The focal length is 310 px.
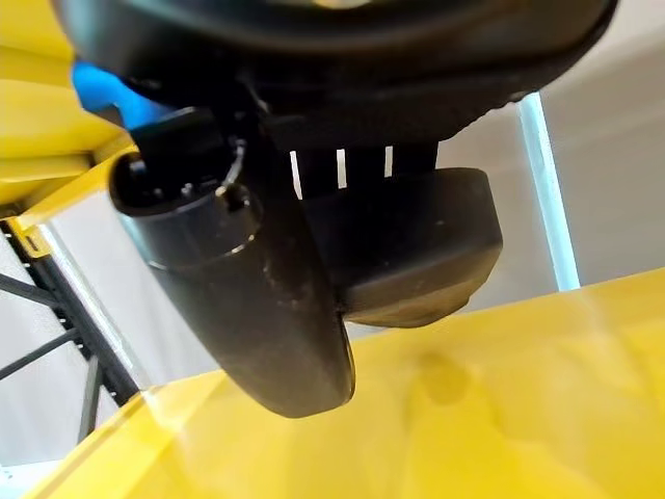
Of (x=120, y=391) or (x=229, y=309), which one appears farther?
(x=120, y=391)

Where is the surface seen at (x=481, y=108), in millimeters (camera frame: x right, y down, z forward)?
(29, -29, 62)

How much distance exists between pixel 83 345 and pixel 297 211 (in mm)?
812

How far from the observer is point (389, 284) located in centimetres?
8.9

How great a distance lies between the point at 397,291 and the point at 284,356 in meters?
0.038

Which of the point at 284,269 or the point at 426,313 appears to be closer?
the point at 284,269

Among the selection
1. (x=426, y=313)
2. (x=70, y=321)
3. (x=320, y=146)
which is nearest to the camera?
(x=320, y=146)

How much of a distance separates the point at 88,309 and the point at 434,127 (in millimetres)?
819

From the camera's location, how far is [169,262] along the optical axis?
0.054 m

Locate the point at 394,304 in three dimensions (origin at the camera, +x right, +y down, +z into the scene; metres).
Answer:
(0.019, 0.013, 0.093)

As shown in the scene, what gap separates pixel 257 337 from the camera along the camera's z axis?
6.6 centimetres

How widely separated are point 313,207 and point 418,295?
0.044 metres

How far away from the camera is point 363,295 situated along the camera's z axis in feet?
0.290

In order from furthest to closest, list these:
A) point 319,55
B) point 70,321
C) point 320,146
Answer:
point 70,321
point 320,146
point 319,55

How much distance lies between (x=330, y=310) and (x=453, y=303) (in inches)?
2.06

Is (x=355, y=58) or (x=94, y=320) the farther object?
(x=94, y=320)

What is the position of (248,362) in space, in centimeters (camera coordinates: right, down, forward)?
(-1.8, 2.3, 7.0)

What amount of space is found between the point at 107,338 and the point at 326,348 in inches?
31.07

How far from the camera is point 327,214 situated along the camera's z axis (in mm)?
101

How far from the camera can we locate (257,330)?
6.4 cm

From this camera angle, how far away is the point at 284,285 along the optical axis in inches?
2.44

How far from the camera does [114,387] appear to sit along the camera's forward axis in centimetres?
67.7

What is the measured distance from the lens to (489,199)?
0.327ft
